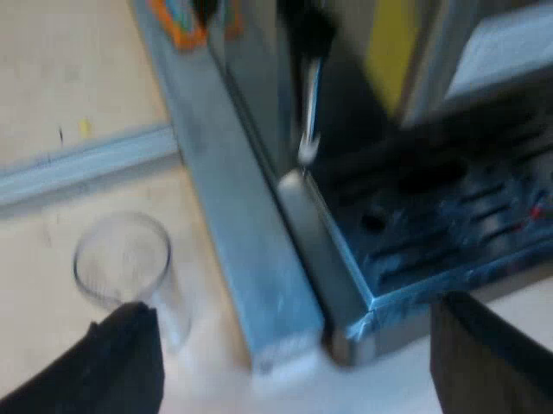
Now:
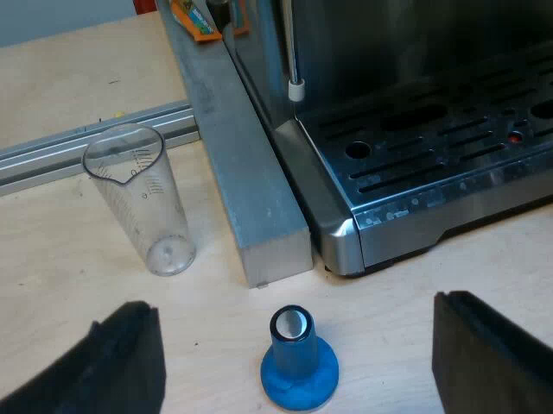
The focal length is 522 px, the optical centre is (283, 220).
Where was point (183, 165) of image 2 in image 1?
[166, 201]
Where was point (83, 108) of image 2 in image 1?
[38, 112]
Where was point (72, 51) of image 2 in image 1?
[15, 26]
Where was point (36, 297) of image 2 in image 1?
[13, 375]
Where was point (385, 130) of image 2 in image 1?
[402, 194]
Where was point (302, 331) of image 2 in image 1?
out of view
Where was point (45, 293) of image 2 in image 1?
[22, 371]
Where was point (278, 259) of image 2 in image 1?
[289, 345]
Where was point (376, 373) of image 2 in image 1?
out of view
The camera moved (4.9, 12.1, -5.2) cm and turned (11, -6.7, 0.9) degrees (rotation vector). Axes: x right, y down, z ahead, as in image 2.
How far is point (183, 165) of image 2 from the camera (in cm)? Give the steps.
Match in image 1: (166, 201)
Lens distortion: small
Corrected for the turn = (166, 201) rotated by (-11, 6.7, -0.9) degrees = (228, 303)
Parallax in y = 303 - 165 = 138 px
Pixels from centre = 303 - 220 = 83 px
Depth = (focal length * move down - pixels from centre * move ahead) / parallax = (522 * 12.1 - 83 * (-5.2)) / 138 = (6316.2 - (-431.6)) / 138 = 6747.8 / 138 = 48.9 cm
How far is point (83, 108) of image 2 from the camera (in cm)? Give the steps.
Match in image 1: (38, 112)
Lens distortion: small
Corrected for the turn = (38, 112) rotated by (-11, 6.7, -0.9) degrees = (112, 219)
Parallax in y = 219 - 108 = 111 px
Pixels from centre = 219 - 220 = -1 px
Depth = (focal length * move down - pixels from centre * move ahead) / parallax = (522 * 12.1 - (-1) * (-5.2)) / 111 = (6316.2 - 5.2) / 111 = 6311 / 111 = 56.9 cm
